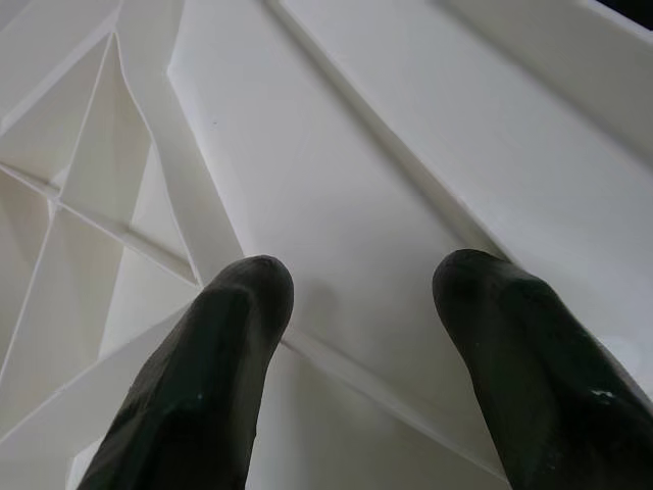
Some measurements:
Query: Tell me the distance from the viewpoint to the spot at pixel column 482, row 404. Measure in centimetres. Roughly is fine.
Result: About 8 centimetres
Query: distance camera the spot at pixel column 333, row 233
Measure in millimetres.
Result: About 135 millimetres
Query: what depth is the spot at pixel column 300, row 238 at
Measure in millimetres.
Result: About 141 millimetres
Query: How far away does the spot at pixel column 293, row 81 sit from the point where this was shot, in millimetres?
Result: About 160 millimetres
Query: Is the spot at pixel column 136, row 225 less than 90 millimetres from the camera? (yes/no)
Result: No
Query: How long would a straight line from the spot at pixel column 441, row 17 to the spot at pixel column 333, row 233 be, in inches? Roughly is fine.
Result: About 3 inches
